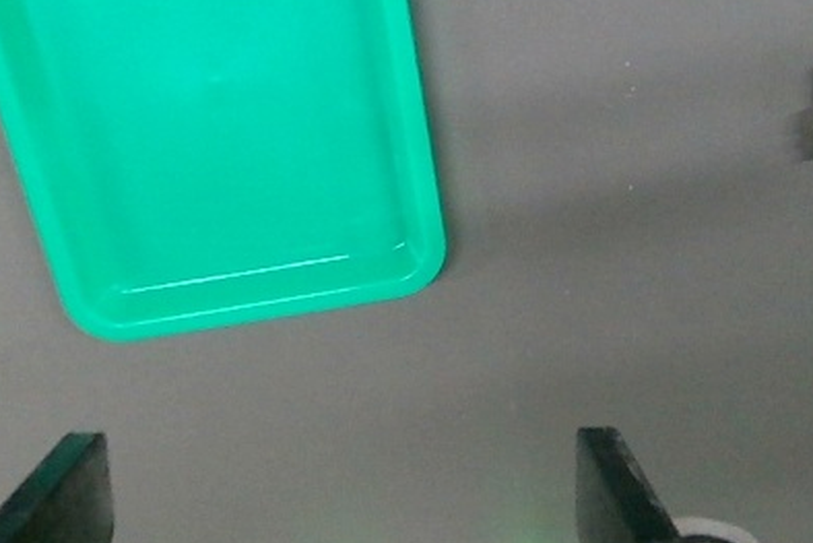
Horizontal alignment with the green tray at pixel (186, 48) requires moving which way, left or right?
left
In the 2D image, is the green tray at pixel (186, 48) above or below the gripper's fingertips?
above
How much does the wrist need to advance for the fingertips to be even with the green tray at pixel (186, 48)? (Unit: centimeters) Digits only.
36.8
